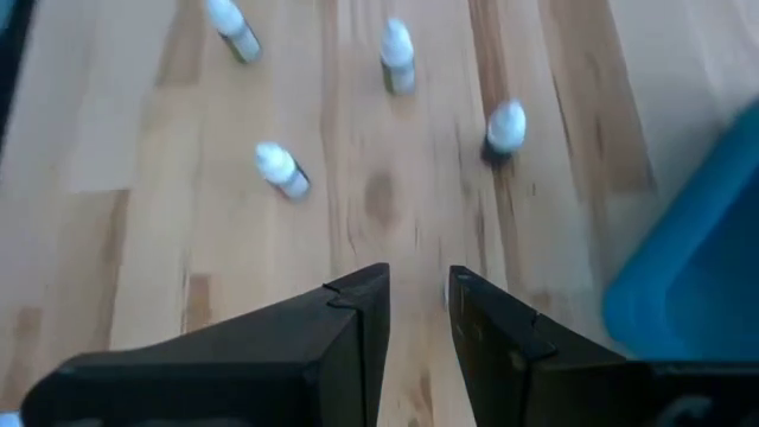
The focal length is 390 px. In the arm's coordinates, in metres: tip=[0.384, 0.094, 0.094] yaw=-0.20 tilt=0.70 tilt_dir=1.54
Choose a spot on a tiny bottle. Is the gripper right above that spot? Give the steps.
Tiny bottle: at (280, 170)
Where the gripper would land: (433, 309)
Error right in the picture ≈ -0.073 m
Error up in the picture ≈ 0.066 m
Picture right, in the arm's axes = (cos(yaw), sin(yaw)) = (cos(-0.20), sin(-0.20)) = (0.980, -0.199)
Picture up, in the arm's axes = (-sin(yaw), cos(yaw)) = (0.199, 0.980)
Move = error right × picture right + error up × picture up = -0.073 × (0.980, -0.199) + 0.066 × (0.199, 0.980) = (-0.058, 0.079) m
Goal = tip + move = (0.384, 0.094) + (-0.058, 0.079) = (0.326, 0.173) m
Length of the move = √((-0.058)² + 0.079²) = 0.098 m
Lined up (within 0.02 m)? 0.098 ≥ 0.02, so no
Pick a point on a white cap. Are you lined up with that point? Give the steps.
White cap: at (396, 37)
Where the gripper would land: (433, 309)
Error right in the picture ≈ -0.013 m
Error up in the picture ≈ 0.134 m
Picture right, in the arm's axes = (cos(yaw), sin(yaw)) = (cos(-0.20), sin(-0.20)) = (0.980, -0.199)
Picture up, in the arm's axes = (-sin(yaw), cos(yaw)) = (0.199, 0.980)
Move = error right × picture right + error up × picture up = -0.013 × (0.980, -0.199) + 0.134 × (0.199, 0.980) = (0.014, 0.134) m
Goal = tip + move = (0.384, 0.094) + (0.014, 0.134) = (0.398, 0.228) m
Length of the move = √(0.014² + 0.134²) = 0.135 m
Lined up (within 0.02 m)? 0.135 ≥ 0.02, so no
